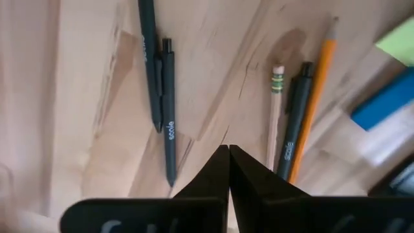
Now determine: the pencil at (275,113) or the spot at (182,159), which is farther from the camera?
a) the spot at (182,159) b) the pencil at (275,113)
a
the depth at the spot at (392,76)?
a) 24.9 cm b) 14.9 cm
b
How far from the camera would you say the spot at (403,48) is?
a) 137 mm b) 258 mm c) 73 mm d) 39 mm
a
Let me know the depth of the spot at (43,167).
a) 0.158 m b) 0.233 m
b
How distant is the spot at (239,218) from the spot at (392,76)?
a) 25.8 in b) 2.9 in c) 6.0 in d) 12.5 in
c
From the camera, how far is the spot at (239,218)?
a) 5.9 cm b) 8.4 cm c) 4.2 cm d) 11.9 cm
b
